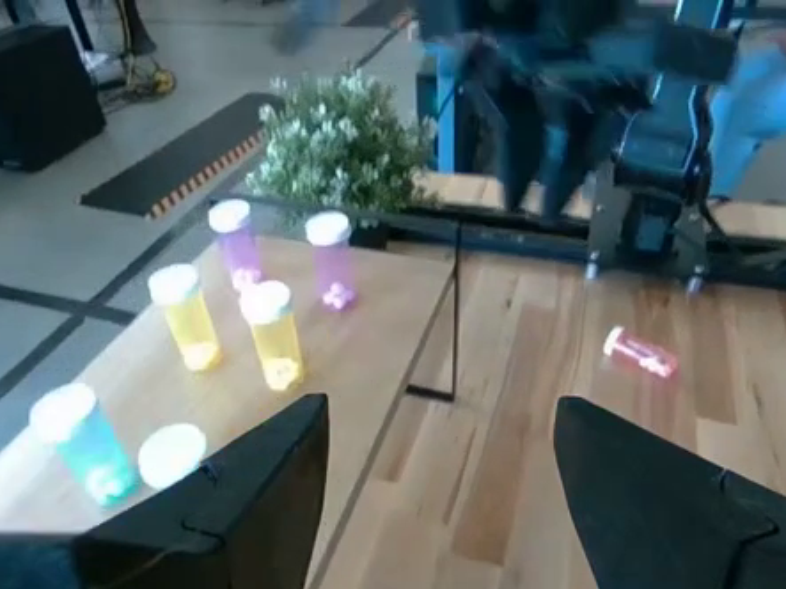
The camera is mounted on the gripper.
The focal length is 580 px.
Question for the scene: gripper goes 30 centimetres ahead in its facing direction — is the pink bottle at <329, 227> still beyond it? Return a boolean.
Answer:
False
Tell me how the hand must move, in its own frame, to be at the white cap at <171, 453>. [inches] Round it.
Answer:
4 inches left / 3 inches down / 4 inches forward.
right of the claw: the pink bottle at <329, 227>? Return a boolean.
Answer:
False
